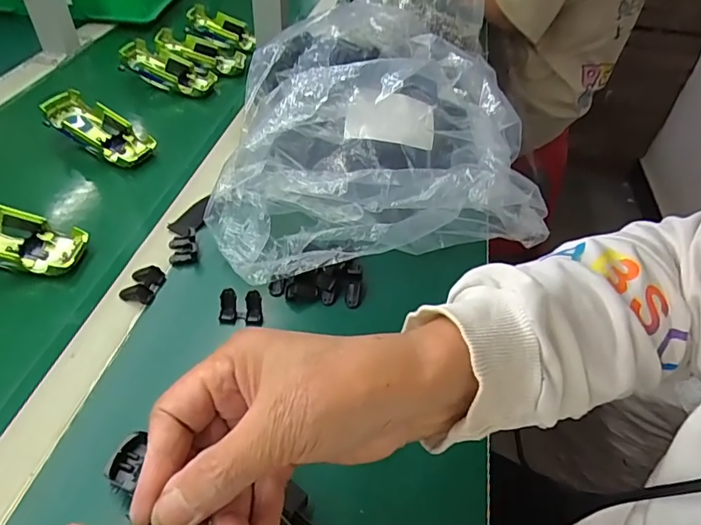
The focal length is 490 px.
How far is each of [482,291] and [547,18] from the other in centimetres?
92.9

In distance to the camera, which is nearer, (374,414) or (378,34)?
(374,414)

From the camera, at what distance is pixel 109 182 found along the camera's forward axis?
59.1 cm

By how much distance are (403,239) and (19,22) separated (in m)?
0.893

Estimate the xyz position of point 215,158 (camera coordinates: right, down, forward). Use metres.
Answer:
(-0.154, -0.119, 0.559)

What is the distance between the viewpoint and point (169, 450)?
0.204 m

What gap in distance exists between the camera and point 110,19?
2.911 feet

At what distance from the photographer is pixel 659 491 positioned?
0.851 ft

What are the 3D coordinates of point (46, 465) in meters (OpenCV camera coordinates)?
(-0.207, 0.138, 0.335)

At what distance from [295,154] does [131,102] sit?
15.09 inches

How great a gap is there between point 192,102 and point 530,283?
0.631 meters

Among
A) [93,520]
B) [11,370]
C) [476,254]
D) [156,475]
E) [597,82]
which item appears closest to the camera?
[156,475]

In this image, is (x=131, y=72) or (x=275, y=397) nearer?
(x=275, y=397)

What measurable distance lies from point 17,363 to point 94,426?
10.0 cm

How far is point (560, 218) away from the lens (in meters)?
1.679

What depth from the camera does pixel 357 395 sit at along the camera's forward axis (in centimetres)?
19.9

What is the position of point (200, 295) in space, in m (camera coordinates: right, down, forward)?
(-0.145, 0.032, 0.477)

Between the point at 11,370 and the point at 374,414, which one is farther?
the point at 11,370

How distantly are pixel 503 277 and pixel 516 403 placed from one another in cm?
6.5

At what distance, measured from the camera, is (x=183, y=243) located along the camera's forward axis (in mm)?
483

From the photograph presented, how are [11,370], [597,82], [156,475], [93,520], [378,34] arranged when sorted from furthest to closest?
[597,82]
[378,34]
[11,370]
[93,520]
[156,475]

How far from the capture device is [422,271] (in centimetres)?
49.7

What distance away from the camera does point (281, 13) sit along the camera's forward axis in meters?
0.672
